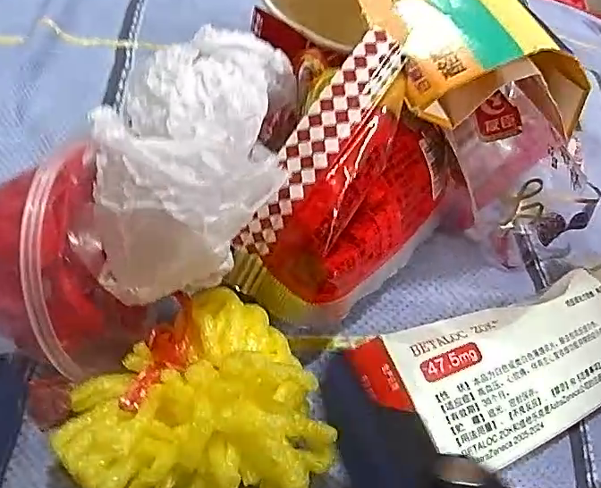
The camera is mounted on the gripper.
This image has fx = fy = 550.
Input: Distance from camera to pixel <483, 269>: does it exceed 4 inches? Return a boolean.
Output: true
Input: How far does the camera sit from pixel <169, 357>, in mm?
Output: around 103 millimeters
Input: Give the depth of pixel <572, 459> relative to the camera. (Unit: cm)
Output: around 15 centimeters
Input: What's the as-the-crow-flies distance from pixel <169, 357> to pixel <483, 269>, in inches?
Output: around 5 inches
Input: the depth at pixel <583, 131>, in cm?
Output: around 28 centimeters
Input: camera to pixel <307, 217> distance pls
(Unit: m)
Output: around 0.12 meters
